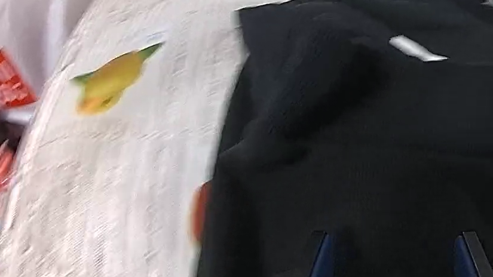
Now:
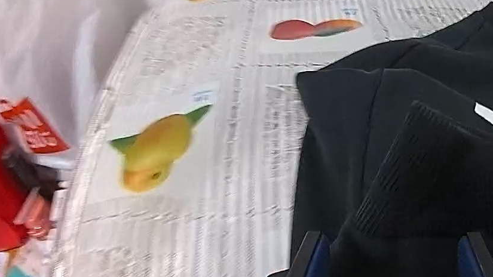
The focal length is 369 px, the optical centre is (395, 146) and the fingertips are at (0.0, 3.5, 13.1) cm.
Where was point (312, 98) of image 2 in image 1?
[251, 32]
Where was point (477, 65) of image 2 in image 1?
[411, 14]
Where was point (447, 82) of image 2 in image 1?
[375, 22]
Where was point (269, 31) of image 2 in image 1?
out of view
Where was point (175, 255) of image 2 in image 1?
[117, 168]
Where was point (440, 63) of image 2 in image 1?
[374, 10]
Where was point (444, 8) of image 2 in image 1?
out of view
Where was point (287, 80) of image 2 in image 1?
[232, 23]
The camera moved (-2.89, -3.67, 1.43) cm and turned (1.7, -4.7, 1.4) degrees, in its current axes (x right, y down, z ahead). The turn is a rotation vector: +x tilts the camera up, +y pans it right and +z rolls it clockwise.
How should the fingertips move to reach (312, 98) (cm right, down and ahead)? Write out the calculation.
Match in image 1: (251, 32)
Lens distortion: too large to triangulate
Depth by eye ≈ 19.4 cm
Right of the camera ≈ -4.5 cm
Down from the camera ≈ -2.6 cm
Offset = (right, down, depth) - fingertips = (-4.5, -2.6, 19.4) - (0.0, 3.5, 13.1) = (-4.5, -6.1, 6.3) cm
Is that point where the fingertips would close? no
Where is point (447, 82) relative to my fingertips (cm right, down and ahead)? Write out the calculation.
Match in image 1: (375, 22)
Lens distortion: small
Without the rotation = (375, 22) rotated by (-1.7, 4.7, -1.4) degrees = (402, 34)
Disparity in y = 34 - 82 = -48 px
Pixels from centre = 34 - 146 = -112 px
Depth = (focal length * move down - pixels from centre * move ahead) / disparity = (369 * (-3.67) - (-112) * 1.43) / (-48) = (-1354.23 - (-160.16)) / (-48) = -1194.07 / (-48) = 24.9 cm
Right of the camera = (x - centre x) * depth / focal length = (447 - 395) * 24.9 / 369 = 3.5 cm
Down from the camera = (y - centre y) * depth / focal length = (82 - 146) * 24.9 / 369 = -4.3 cm
Offset = (right, down, depth) - fingertips = (3.5, -4.3, 24.9) - (0.0, 3.5, 13.1) = (3.5, -7.8, 11.8) cm
Is that point where the fingertips would close? no
